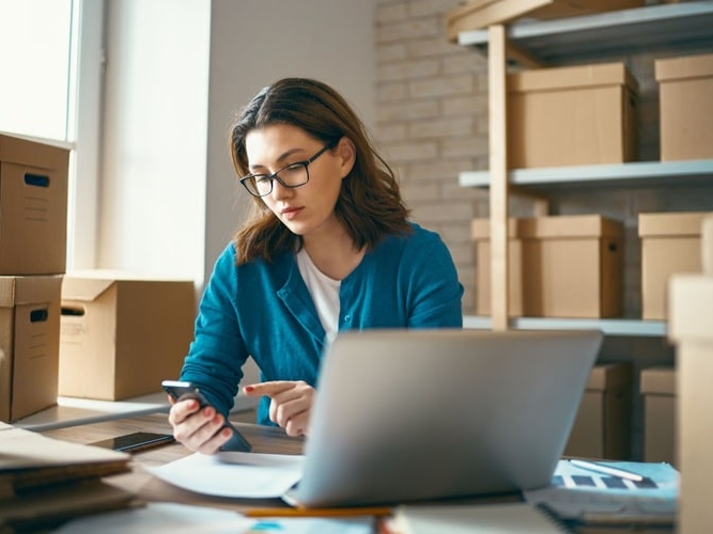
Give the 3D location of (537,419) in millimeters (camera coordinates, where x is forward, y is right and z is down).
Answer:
(846, 189, 160)

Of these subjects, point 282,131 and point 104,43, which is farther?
point 104,43

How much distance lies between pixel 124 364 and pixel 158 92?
2.67ft

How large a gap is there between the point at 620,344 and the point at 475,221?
0.64 meters

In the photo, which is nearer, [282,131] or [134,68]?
[282,131]

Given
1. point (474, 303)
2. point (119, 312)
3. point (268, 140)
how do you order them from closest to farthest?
1. point (268, 140)
2. point (119, 312)
3. point (474, 303)

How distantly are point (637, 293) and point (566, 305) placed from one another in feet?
1.34

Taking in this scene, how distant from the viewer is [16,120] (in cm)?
221

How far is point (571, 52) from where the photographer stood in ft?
8.41

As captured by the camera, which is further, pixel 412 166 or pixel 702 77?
pixel 412 166

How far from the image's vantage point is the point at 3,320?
1687 millimetres

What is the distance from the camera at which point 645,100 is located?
2.54 metres

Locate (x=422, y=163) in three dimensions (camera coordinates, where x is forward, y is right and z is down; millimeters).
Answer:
(2957, 242, -376)

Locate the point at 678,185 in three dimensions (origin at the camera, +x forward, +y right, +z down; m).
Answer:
(2.42, 0.97, -0.25)

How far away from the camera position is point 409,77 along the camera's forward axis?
3.00 metres

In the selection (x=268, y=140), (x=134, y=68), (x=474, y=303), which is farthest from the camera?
(x=474, y=303)

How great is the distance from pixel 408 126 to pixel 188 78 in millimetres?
953

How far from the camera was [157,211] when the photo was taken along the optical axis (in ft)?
7.75

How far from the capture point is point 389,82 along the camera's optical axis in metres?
3.04

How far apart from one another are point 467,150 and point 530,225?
0.65m

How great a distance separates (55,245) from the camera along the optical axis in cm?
183

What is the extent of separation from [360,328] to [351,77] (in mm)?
1562

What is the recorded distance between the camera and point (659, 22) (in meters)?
2.23
